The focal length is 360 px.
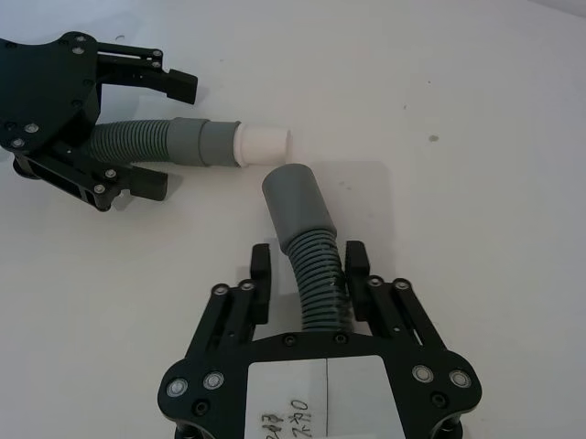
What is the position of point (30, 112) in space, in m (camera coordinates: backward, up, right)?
(-0.159, 0.048, -0.118)

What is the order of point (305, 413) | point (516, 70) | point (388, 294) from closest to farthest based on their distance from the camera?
point (305, 413) → point (388, 294) → point (516, 70)

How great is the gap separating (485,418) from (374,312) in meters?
0.055

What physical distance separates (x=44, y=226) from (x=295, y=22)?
19.9 cm

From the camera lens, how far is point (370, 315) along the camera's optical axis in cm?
14.5

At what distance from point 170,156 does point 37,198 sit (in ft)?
0.291

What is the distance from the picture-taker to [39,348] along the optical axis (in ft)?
0.541

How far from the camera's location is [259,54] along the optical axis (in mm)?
232

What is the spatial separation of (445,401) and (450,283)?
0.066 meters

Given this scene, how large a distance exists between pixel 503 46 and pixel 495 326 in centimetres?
16.6

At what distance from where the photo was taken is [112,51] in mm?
190

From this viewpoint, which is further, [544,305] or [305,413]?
[544,305]

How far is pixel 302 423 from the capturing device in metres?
0.092

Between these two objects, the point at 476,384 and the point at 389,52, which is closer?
the point at 476,384

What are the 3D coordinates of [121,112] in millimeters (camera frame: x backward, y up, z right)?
(-225, 68, -109)

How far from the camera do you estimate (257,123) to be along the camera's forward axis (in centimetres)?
20.7

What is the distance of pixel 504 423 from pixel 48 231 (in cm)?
23.0

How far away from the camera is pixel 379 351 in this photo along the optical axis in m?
0.110

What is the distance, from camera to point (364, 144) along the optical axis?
0.629 feet

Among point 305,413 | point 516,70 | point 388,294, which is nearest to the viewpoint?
point 305,413

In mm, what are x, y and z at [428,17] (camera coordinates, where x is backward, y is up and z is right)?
(-229, 130, 86)

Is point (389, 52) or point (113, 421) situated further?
point (389, 52)

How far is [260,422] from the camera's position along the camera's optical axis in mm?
92
